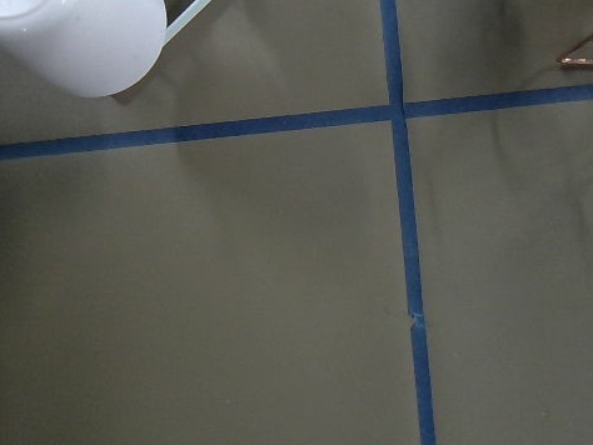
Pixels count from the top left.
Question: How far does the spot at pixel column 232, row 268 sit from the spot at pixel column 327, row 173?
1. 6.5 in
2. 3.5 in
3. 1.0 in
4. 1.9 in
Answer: 2.

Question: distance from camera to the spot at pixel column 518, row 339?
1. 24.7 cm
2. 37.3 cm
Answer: 2.

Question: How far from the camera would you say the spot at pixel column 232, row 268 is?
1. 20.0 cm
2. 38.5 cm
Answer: 2.

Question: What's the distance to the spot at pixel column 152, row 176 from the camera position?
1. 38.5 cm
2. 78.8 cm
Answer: 1.

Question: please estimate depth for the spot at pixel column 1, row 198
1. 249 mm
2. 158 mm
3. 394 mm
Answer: 3.

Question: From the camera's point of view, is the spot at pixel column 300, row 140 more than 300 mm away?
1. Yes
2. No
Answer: 1.

